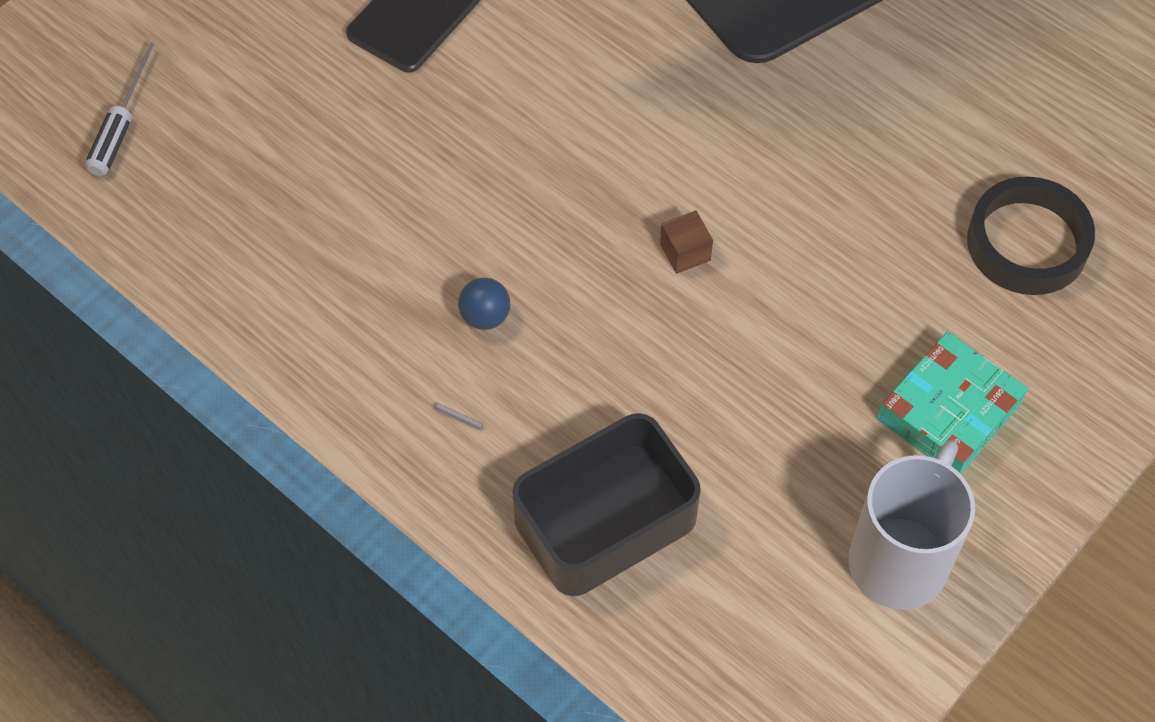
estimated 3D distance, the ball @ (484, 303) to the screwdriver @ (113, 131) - 35 centimeters
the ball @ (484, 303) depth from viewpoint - 139 centimeters
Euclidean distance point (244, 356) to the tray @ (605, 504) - 30 centimeters
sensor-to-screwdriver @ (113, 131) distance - 149 centimeters
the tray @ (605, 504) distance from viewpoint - 135 centimeters
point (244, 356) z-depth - 141 centimeters
